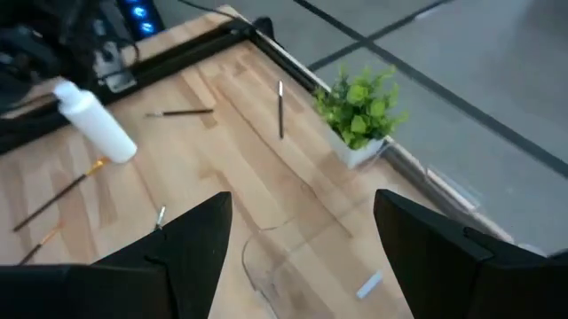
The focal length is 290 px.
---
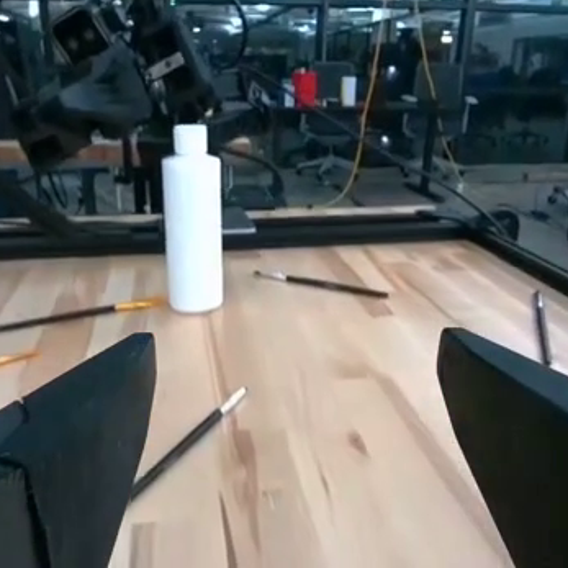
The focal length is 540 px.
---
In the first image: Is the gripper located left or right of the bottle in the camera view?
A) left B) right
B
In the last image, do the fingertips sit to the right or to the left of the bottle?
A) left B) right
B
